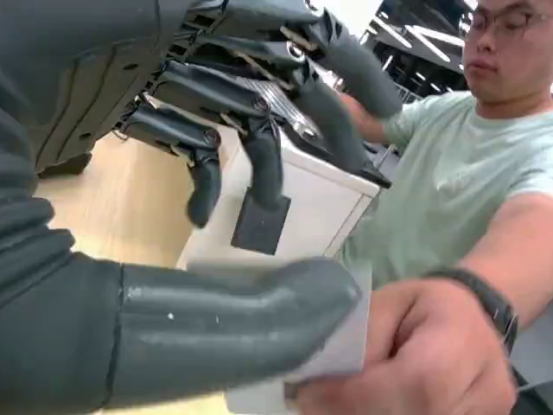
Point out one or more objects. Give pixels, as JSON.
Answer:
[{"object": "pale grey card", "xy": [339, 348]}]

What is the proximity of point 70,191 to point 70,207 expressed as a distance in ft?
0.133

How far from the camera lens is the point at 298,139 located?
44.2 centimetres

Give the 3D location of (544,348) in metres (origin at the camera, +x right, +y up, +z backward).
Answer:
(1.602, -0.845, -2.105)

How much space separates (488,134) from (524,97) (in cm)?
7.6

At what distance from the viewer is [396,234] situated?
716 mm

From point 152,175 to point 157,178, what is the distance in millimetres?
11

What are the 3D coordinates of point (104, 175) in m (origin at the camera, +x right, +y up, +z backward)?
(-0.287, 0.053, -0.652)

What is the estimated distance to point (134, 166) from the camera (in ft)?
2.400

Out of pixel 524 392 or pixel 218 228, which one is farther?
pixel 524 392

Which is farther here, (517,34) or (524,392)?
(524,392)

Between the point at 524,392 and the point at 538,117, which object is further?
the point at 524,392

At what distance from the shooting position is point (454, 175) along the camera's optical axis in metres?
0.634

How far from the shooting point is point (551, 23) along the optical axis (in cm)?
47.9

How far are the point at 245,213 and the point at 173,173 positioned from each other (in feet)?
1.442

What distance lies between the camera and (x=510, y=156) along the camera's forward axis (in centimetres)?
56.0

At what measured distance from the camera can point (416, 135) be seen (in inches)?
30.30

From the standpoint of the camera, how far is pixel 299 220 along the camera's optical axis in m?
0.478
